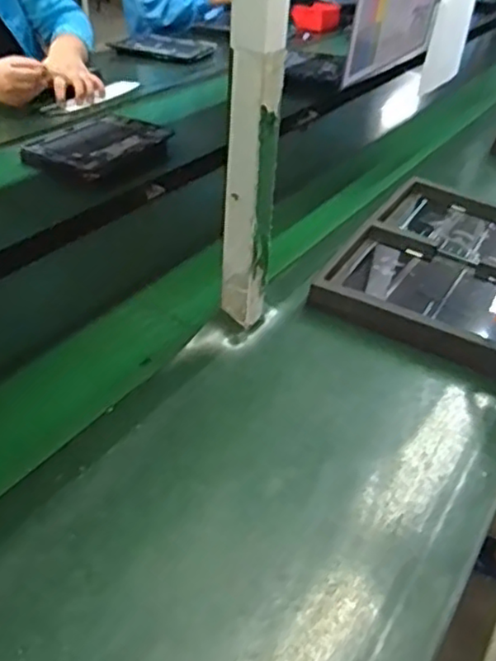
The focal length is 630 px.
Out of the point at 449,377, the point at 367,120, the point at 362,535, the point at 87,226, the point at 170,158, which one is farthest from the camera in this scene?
the point at 367,120

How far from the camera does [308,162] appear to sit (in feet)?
4.261

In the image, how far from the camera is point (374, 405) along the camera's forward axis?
70.8cm

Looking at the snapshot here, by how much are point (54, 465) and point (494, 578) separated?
1205mm

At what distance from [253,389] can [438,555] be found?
0.268 m

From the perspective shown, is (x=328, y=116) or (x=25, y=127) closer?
(x=25, y=127)

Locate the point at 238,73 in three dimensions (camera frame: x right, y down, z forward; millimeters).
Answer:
(-9, -240, 617)

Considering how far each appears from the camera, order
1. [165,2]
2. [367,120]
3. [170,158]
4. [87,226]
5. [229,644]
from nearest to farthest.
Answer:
1. [229,644]
2. [87,226]
3. [170,158]
4. [367,120]
5. [165,2]

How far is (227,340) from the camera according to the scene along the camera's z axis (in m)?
0.762

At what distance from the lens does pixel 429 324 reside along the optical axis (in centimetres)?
79.1

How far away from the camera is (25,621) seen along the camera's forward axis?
470 mm

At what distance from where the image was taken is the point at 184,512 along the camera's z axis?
57.5 centimetres

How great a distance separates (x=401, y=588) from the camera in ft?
1.730

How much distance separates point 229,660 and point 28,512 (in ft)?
0.718

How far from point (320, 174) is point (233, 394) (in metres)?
0.680

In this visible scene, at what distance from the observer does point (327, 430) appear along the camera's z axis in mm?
669

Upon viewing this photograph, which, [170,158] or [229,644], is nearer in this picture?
[229,644]

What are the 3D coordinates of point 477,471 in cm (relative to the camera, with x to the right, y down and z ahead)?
(24.0, 14.8, 63.9)

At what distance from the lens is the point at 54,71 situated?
131.4cm

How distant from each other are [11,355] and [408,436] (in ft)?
1.500

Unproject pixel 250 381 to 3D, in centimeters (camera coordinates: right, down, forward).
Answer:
(0.3, 6.0, 72.0)

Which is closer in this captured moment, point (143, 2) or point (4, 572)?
point (4, 572)

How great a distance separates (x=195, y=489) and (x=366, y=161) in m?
0.922
